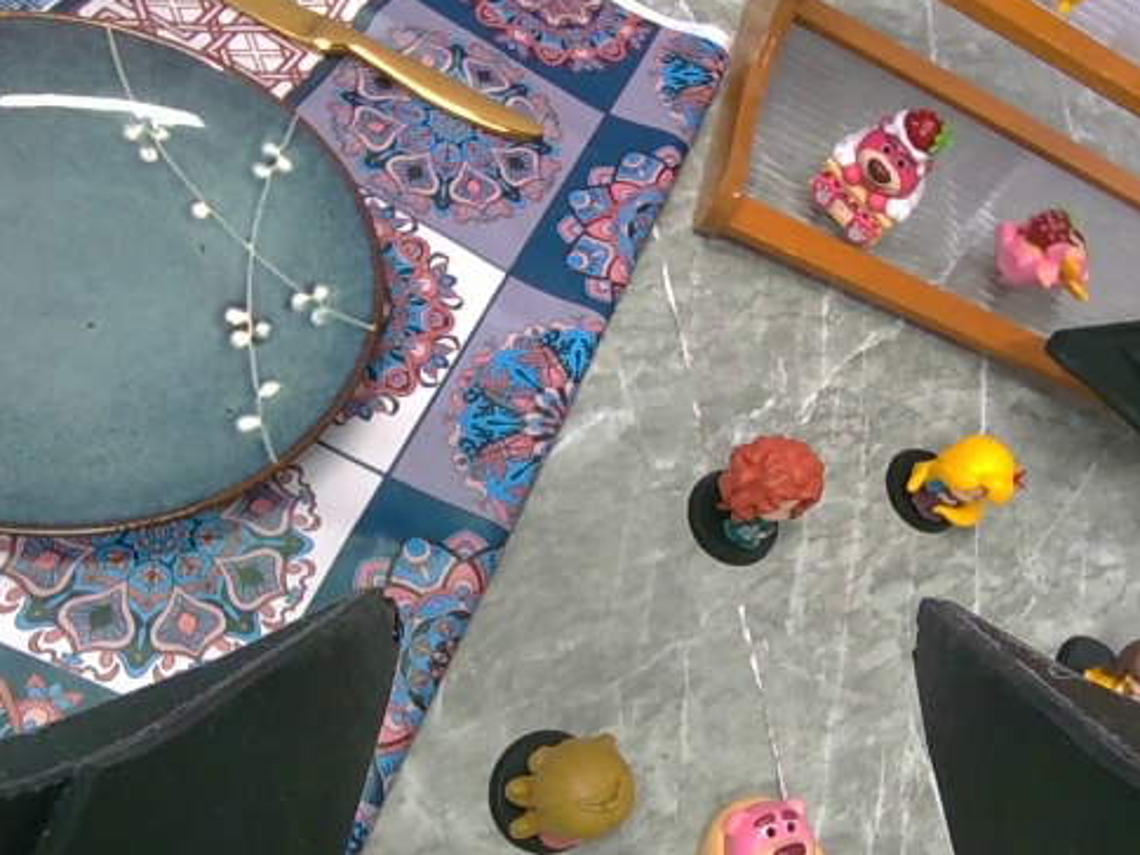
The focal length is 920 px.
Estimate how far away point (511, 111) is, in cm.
45.3
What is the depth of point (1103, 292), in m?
0.598
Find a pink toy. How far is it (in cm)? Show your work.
Pixel: (1047, 252)
Edge pixels: (997, 254), (1087, 254)
Apparent size = 1087 − 997 = 90 px
Physical size ≈ 5.0 cm
Depth = focal length × physical size ÷ apparent size = 920 × 5.0 ÷ 90 = 51.1 cm
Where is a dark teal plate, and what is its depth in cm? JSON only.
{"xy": [106, 196], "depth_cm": 35.8}
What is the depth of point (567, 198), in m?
0.453
